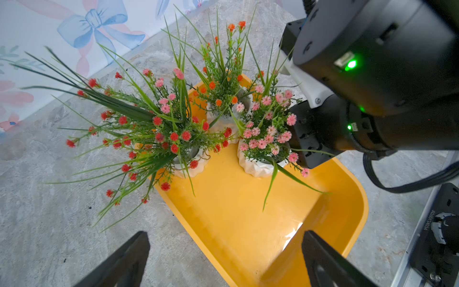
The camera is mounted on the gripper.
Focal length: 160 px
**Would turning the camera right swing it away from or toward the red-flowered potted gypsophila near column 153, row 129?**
away from

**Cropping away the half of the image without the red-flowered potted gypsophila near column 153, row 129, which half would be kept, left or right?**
left

